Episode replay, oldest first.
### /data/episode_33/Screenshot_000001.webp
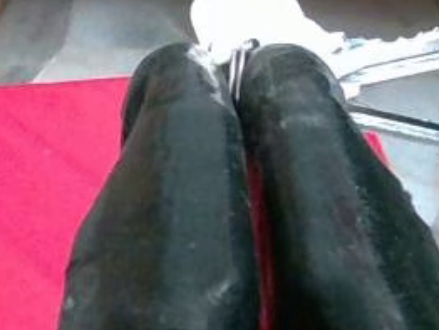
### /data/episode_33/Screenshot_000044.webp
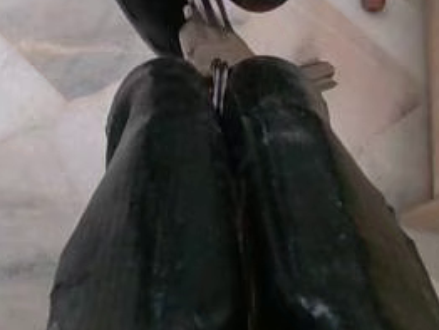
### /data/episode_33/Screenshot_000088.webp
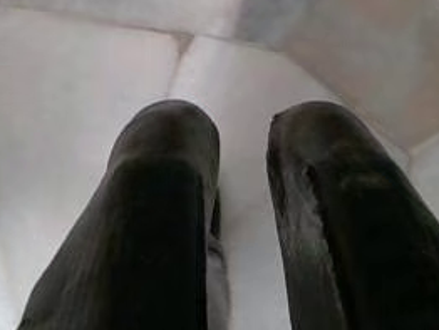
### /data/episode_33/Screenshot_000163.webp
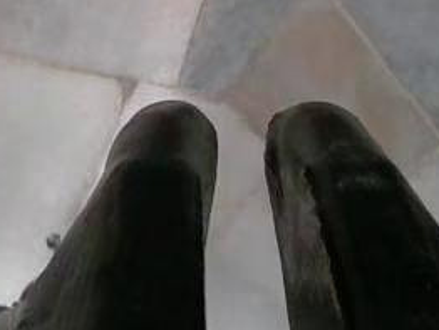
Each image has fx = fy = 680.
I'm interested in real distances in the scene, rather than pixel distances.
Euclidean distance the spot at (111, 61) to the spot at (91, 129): 69 mm
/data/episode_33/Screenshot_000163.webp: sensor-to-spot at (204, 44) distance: 649 mm
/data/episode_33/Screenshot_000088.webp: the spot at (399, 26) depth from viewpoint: 632 mm
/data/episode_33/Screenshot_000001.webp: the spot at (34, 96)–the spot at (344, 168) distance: 313 mm
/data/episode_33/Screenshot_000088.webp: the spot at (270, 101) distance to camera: 639 mm
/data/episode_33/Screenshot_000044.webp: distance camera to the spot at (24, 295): 811 mm
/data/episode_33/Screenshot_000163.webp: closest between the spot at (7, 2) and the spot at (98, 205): The spot at (98, 205)
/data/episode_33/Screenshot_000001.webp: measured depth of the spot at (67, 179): 317 mm
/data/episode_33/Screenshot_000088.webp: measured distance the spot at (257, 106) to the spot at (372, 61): 118 mm
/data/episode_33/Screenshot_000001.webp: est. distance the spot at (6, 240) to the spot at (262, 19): 218 mm
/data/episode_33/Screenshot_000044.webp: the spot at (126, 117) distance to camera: 84 mm
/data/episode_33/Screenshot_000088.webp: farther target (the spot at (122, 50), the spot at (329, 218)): The spot at (122, 50)
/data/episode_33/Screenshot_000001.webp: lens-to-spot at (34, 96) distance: 354 mm
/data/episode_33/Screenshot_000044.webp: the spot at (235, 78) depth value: 87 mm
